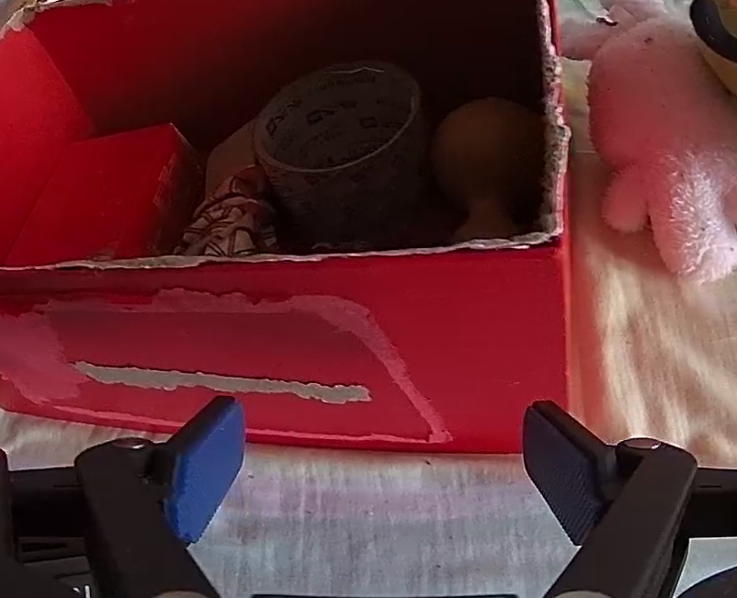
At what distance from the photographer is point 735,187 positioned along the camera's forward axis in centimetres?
25.6

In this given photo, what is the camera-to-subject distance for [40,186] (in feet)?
1.211

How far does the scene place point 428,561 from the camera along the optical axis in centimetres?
24.7

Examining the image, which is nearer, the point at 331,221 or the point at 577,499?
the point at 577,499

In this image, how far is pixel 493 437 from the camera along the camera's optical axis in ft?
0.818

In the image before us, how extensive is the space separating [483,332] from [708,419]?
0.406 ft

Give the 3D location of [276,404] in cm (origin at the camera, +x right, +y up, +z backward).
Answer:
(-3.4, -3.9, -25.1)

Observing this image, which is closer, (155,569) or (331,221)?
(155,569)

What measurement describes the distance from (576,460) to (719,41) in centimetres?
18.9

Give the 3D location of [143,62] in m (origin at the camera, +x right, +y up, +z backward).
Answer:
(-0.130, 0.133, -0.363)

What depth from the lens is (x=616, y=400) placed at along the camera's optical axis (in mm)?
262

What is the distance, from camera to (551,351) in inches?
7.65

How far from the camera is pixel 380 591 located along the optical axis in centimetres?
24.5

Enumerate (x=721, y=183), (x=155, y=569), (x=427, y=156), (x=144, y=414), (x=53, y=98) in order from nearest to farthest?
(x=155, y=569) < (x=721, y=183) < (x=144, y=414) < (x=427, y=156) < (x=53, y=98)

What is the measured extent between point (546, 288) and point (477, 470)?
4.49 inches

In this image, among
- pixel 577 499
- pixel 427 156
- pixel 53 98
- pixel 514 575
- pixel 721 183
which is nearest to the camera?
pixel 577 499

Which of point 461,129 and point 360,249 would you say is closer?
point 461,129

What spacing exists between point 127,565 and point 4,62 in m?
0.355

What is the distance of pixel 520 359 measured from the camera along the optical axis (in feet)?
0.657

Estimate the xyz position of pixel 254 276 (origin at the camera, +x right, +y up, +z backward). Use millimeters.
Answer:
(-31, 6, -182)

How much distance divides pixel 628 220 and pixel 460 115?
91 millimetres

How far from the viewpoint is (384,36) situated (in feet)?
1.074
